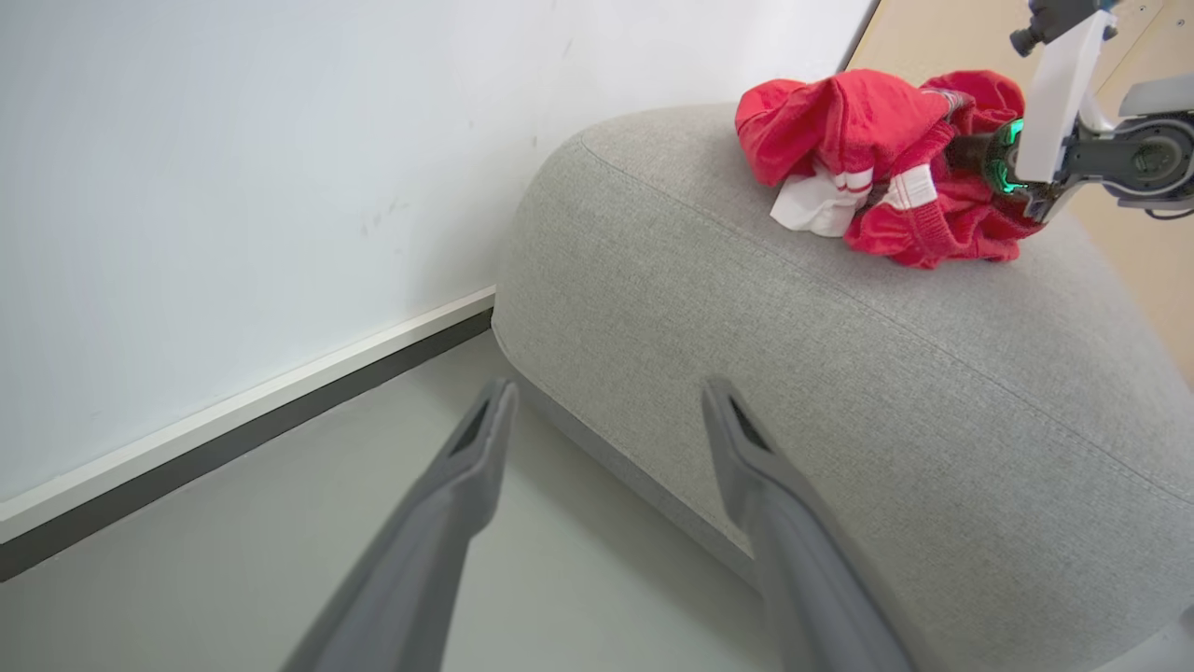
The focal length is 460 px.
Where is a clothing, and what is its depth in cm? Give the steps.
Pixel: (868, 127)
Edge pixels: (877, 71), (896, 260)
Apparent size = √((896 - 877)² + (260 - 71)²) = 190 px
True size ≈ 10.8 cm
Distance = focal length · true size / apparent size = 460 · 10.8 / 190 = 26.1 cm
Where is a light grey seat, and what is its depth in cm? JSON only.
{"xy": [964, 388], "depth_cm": 26.6}
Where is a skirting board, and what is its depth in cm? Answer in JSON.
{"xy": [97, 477], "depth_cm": 32.5}
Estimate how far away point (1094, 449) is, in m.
0.244
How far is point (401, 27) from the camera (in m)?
0.336
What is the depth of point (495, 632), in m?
0.382
